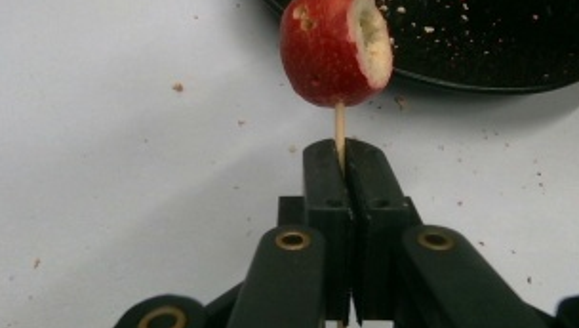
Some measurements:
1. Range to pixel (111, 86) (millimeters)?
The camera is 173 mm from pixel (111, 86).
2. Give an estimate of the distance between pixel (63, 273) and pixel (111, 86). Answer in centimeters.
approx 7.9 cm
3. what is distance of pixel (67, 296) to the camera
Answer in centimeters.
Depth: 12.6 cm.
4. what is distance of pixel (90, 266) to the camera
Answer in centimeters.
I'd say 13.2 cm.
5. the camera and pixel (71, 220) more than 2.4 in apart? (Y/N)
Y
